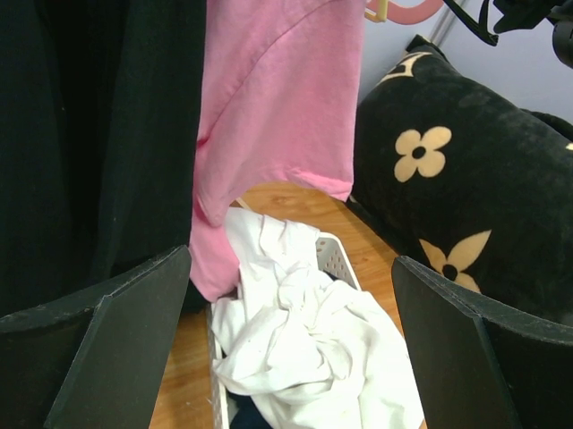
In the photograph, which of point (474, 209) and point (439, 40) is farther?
point (439, 40)

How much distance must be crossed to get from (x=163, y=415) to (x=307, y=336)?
17.8 centimetres

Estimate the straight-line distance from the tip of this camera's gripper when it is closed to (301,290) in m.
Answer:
0.261

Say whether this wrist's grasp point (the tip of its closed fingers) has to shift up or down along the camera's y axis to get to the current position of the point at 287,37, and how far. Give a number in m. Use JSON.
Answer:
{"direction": "up", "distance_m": 0.159}

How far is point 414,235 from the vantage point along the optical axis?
65.7 cm

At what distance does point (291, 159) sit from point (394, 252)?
0.460 meters

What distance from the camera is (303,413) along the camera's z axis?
0.320 metres

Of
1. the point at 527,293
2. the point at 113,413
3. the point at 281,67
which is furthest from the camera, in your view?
the point at 527,293

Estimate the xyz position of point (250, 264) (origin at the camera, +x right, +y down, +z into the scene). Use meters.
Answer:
(-0.048, 0.053, 0.400)

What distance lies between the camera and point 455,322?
9.2cm

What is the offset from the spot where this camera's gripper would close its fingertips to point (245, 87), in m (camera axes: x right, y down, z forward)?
(-0.037, -0.125, 0.135)

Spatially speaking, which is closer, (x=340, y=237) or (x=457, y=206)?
(x=457, y=206)

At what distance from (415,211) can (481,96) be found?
241 millimetres

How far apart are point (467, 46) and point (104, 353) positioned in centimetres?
94.7

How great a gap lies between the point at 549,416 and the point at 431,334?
4.6 centimetres

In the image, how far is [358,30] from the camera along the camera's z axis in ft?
0.868

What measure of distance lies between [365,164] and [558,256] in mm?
357

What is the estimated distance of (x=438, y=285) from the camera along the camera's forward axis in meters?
0.106

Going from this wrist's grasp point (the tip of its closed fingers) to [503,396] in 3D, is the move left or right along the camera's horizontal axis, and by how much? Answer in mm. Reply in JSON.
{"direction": "right", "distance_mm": 44}

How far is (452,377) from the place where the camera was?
9.3cm

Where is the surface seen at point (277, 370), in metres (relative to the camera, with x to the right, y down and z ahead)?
(-0.014, 0.142, 0.323)

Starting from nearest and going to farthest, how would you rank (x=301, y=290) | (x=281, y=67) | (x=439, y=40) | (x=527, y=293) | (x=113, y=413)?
(x=113, y=413), (x=281, y=67), (x=301, y=290), (x=527, y=293), (x=439, y=40)

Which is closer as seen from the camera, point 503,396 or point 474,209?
point 503,396

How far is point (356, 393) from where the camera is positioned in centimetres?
33.5

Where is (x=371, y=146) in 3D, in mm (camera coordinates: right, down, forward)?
(158, -143, 696)

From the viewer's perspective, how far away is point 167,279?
0.411ft

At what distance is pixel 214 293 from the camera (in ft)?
1.213
